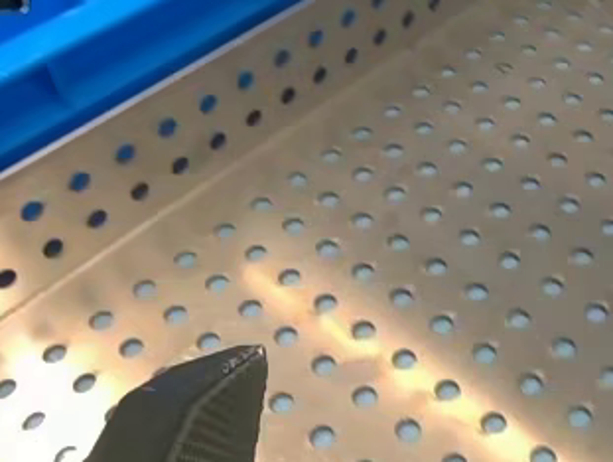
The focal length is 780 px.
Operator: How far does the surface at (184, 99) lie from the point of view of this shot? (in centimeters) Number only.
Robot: 26.9
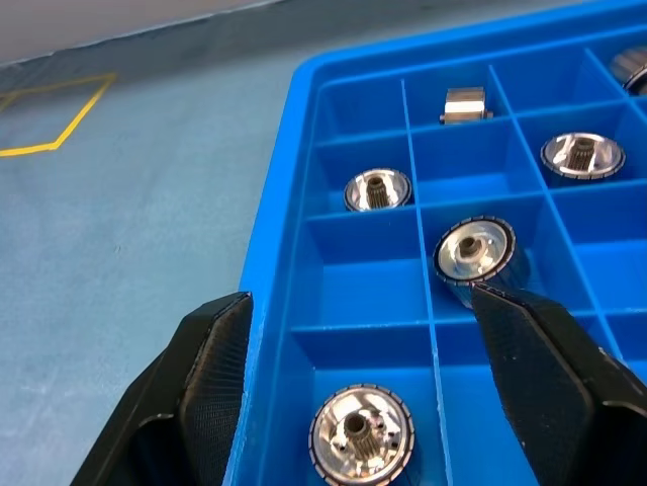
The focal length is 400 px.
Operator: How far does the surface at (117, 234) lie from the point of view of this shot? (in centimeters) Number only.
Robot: 27.7
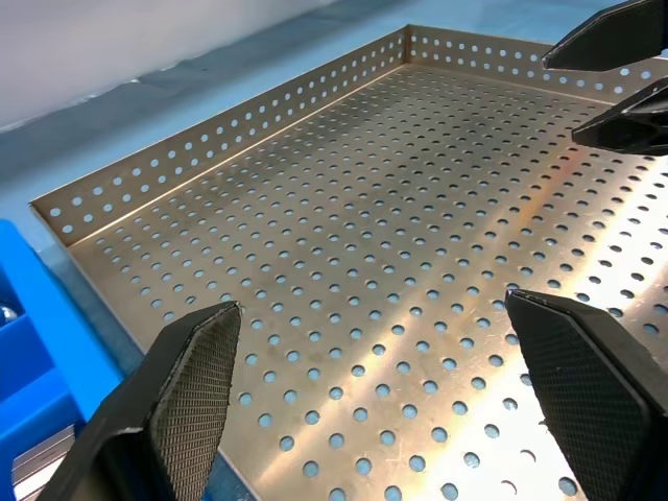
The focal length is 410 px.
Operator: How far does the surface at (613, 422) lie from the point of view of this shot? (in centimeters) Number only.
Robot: 6.6
